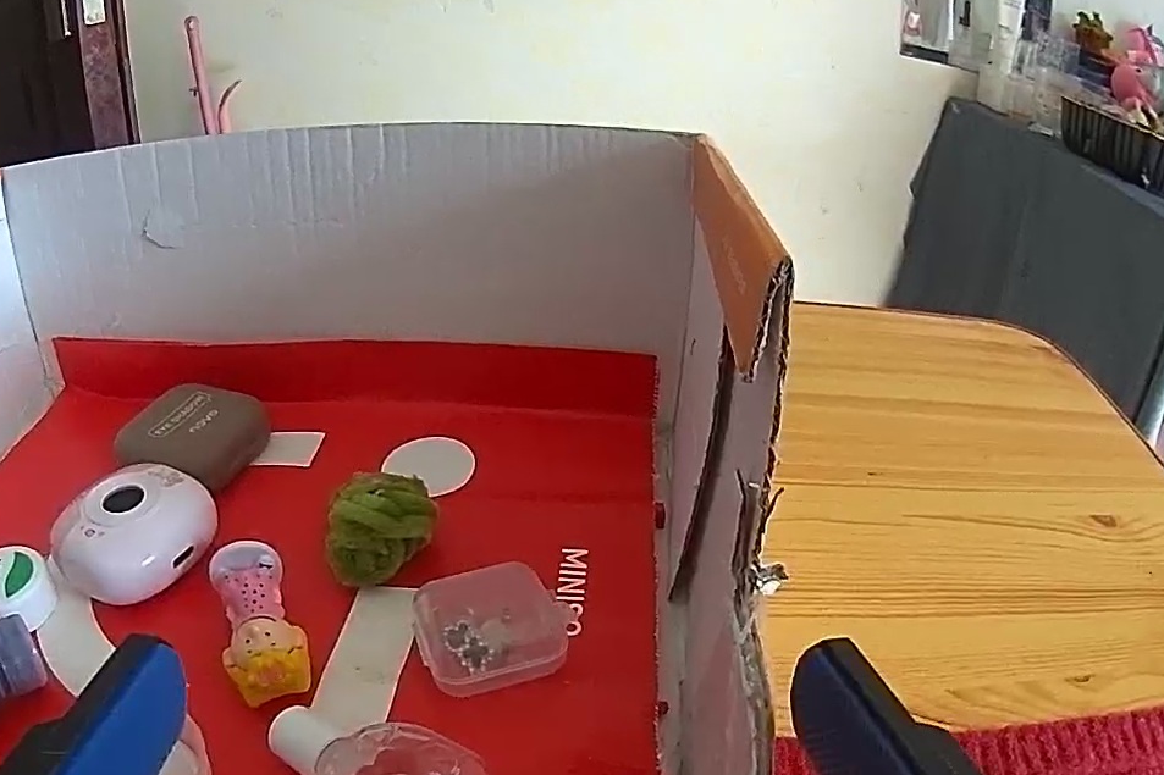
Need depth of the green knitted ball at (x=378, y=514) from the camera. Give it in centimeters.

18.9

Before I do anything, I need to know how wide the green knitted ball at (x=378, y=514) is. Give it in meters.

0.027

